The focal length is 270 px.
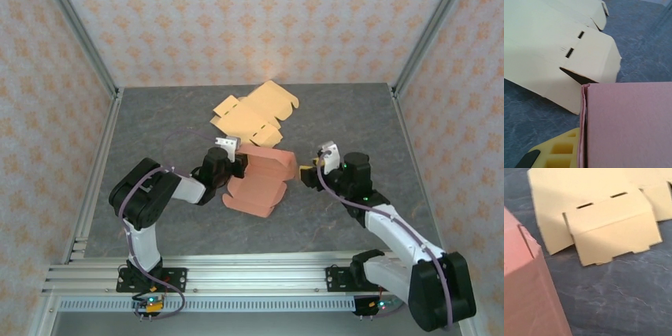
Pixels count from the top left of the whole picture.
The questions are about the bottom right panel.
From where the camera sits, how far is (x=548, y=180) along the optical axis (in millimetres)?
401

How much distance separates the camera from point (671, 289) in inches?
10.72

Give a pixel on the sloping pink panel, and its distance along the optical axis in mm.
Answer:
(521,332), 114 mm

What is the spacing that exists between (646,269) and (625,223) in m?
0.059

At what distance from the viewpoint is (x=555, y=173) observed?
1.334 feet

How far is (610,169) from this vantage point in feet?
1.257

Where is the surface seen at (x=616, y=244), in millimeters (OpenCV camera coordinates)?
(33, -8, 310)

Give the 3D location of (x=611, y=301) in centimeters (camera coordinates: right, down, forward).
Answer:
(2.5, 5.2, 27.3)

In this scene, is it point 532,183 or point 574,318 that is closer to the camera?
point 574,318

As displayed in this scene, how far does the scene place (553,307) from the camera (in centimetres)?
12.0

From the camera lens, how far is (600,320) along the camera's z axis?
260mm

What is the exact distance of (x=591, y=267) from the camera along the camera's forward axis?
0.309 meters

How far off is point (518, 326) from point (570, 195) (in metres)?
0.274

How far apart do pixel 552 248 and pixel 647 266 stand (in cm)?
11.9

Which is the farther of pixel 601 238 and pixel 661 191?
pixel 661 191

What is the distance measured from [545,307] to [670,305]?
6.94 inches

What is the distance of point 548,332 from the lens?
12.1 centimetres

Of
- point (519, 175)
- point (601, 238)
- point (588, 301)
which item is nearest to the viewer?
point (588, 301)
